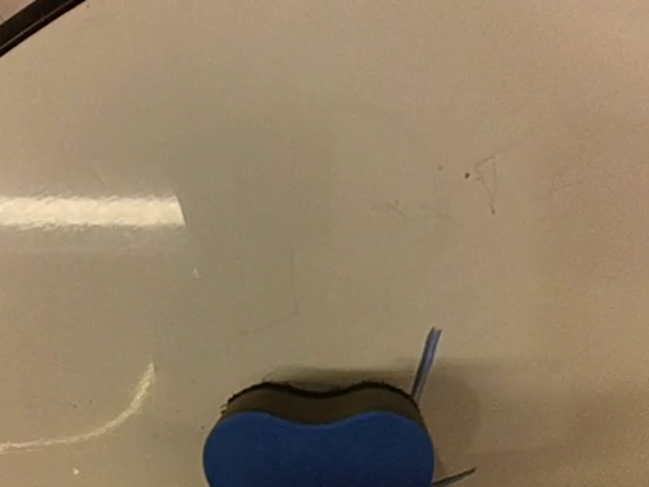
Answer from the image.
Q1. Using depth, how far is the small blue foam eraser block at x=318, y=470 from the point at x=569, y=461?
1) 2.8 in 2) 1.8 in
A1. 1) 2.8 in

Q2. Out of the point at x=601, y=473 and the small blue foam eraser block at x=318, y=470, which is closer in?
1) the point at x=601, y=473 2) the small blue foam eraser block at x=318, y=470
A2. 2) the small blue foam eraser block at x=318, y=470

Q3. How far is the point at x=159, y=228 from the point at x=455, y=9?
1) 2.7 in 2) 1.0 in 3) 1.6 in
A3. 1) 2.7 in

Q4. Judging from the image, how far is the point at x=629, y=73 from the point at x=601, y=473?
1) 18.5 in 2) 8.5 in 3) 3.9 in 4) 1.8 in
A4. 3) 3.9 in

